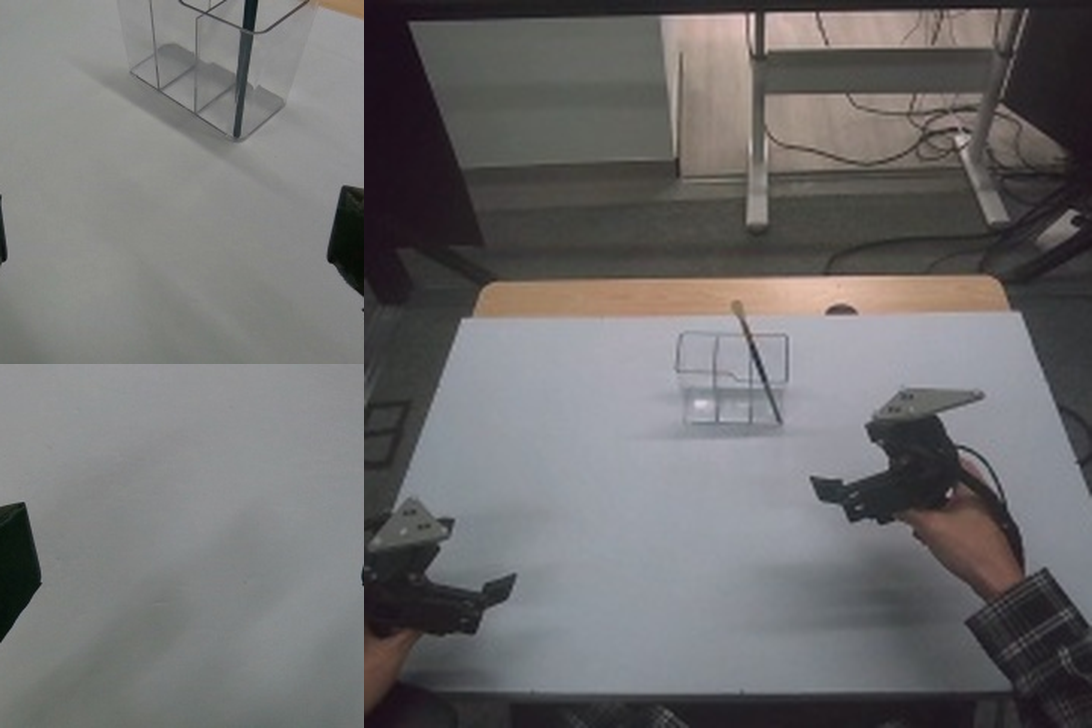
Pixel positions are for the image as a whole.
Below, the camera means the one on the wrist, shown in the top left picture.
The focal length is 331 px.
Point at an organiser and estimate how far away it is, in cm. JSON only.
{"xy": [208, 69], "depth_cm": 21.1}
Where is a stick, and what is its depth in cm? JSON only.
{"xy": [243, 69], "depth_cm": 18.9}
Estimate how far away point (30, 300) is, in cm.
19.3
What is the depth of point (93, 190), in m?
0.23
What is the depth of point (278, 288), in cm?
17.9
